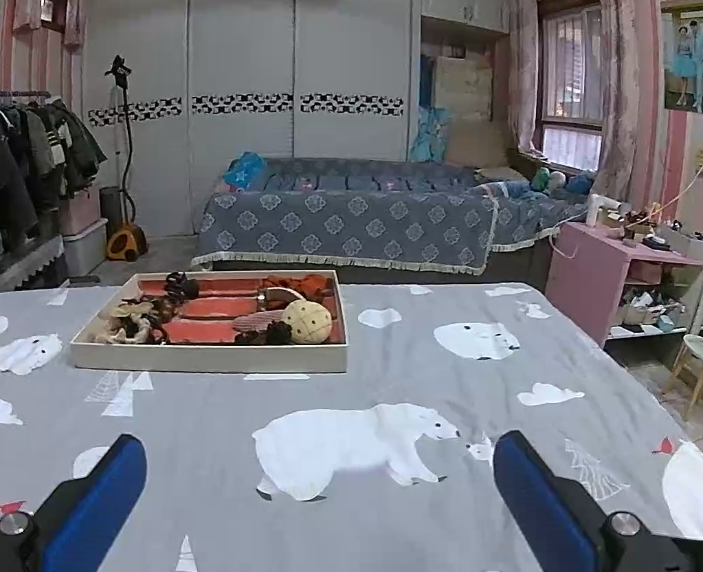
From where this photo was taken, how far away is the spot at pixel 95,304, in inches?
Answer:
23.1 in
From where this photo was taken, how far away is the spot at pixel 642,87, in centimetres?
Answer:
190.3 cm
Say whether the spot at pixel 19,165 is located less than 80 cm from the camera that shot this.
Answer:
no
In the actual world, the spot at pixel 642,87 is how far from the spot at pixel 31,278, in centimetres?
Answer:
379.6 cm
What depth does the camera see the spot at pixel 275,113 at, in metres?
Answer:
3.398 m
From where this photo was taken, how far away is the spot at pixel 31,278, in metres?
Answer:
1.946 m
